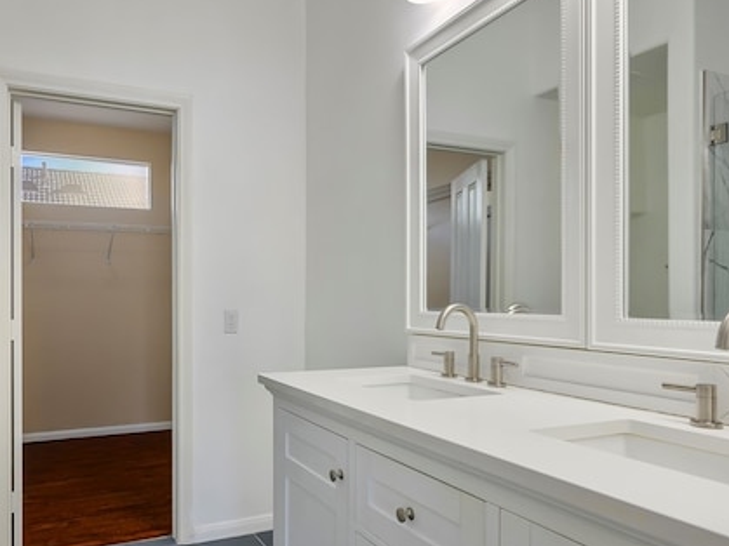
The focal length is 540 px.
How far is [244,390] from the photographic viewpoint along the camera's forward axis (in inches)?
100

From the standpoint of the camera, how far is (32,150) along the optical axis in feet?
12.4

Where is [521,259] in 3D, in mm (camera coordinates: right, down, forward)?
(444, -35, 1650)

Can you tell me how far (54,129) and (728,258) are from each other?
4.20 meters

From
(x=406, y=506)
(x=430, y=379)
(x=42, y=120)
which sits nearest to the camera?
(x=406, y=506)

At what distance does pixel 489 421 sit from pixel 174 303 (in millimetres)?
1733

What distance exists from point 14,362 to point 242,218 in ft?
3.90

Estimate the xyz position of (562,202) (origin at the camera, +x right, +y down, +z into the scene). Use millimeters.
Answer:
(506, -181, 1499)

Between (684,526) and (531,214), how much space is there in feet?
3.58

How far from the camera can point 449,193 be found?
6.31ft

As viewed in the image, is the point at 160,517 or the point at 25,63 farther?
the point at 160,517

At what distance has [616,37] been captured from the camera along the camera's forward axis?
1.38m

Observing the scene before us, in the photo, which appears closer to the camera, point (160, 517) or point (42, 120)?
point (160, 517)

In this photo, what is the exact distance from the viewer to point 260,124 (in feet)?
8.62

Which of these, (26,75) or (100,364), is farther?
(100,364)

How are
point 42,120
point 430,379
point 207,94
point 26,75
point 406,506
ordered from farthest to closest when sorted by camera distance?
point 42,120, point 207,94, point 26,75, point 430,379, point 406,506

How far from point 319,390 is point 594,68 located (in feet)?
3.45

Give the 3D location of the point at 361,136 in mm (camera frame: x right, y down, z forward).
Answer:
(-26, -585, 2366)

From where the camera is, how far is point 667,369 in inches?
48.7

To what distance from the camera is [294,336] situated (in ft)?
8.83

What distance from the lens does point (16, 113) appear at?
2204mm

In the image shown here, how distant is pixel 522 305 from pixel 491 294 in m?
0.13

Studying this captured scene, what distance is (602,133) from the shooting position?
1403mm
